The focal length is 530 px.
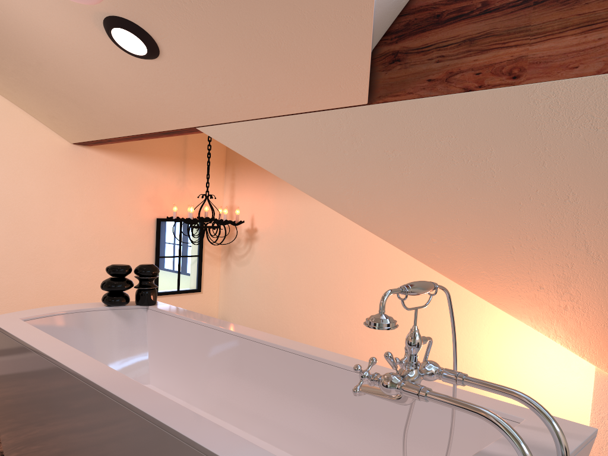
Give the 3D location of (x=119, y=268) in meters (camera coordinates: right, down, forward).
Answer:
(-0.89, 0.09, 2.52)

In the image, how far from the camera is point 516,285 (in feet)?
6.72

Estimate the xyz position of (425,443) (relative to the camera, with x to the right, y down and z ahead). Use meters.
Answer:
(0.36, 0.58, 1.56)

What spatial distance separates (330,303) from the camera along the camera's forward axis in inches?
151

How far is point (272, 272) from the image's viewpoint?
426 cm

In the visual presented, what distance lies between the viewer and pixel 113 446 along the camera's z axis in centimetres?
141

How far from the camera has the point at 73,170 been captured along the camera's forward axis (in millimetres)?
3724

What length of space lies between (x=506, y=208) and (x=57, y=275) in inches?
122

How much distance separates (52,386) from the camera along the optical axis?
5.54 feet

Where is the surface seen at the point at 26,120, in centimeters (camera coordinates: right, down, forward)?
(-184, -85, 348)

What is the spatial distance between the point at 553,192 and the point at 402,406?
83 cm

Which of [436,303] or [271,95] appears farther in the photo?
[436,303]

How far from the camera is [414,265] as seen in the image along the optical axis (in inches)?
131

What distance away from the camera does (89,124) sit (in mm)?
3219

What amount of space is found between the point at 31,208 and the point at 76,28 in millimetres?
1705

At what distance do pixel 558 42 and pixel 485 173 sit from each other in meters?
0.46

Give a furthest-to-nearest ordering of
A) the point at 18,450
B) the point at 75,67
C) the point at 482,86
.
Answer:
the point at 75,67 → the point at 18,450 → the point at 482,86

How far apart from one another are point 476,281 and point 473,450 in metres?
0.86

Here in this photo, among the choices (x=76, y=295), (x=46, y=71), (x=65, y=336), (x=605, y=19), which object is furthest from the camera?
(x=76, y=295)

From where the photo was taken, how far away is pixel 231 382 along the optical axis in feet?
7.12

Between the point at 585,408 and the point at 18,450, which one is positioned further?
the point at 585,408

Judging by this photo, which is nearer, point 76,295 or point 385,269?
point 385,269

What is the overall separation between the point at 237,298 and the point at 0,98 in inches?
90.4
